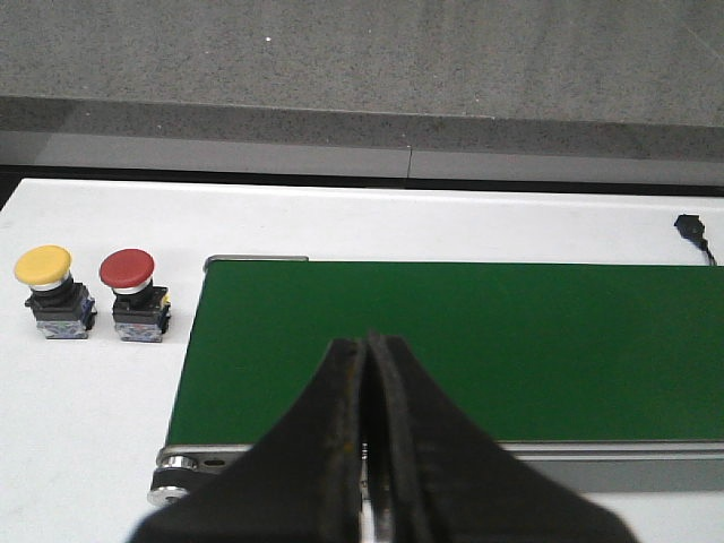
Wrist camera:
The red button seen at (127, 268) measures 0.04 metres across.
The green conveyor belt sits 0.38 metres from the camera.
